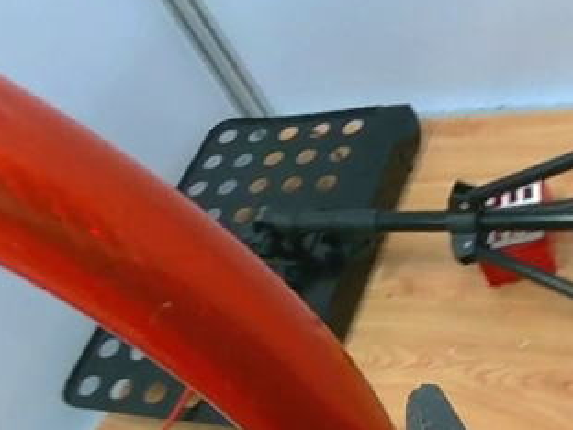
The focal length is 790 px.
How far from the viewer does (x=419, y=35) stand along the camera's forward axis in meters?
0.86

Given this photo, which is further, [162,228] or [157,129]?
[157,129]

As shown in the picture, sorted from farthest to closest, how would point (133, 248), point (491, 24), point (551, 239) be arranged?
point (491, 24) → point (551, 239) → point (133, 248)

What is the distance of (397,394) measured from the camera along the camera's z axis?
2.158 feet

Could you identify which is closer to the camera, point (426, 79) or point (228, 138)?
point (426, 79)

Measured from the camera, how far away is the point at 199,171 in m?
0.95

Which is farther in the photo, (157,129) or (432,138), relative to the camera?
(157,129)

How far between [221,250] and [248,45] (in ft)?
3.16

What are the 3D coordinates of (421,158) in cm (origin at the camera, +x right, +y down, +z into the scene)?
(15.0, -6.1, 86.9)

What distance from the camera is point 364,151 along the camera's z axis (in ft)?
2.77

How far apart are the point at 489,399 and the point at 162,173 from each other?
1.699ft

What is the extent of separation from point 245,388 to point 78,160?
2.3 cm

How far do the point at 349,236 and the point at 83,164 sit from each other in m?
0.69

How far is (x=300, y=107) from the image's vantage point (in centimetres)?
104.8

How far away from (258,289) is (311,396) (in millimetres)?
11

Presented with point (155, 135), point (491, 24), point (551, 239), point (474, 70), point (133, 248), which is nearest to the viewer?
point (133, 248)

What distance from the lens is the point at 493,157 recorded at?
2.673 ft

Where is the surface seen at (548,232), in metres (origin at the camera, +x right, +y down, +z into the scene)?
(0.228, 0.014, 0.666)

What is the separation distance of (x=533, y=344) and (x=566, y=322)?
33 millimetres

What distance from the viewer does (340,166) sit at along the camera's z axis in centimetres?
84.3

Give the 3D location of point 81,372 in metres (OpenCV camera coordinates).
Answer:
(-0.201, 0.158, 0.810)

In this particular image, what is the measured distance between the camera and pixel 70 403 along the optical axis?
2.584ft

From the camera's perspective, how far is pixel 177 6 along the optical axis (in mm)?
981
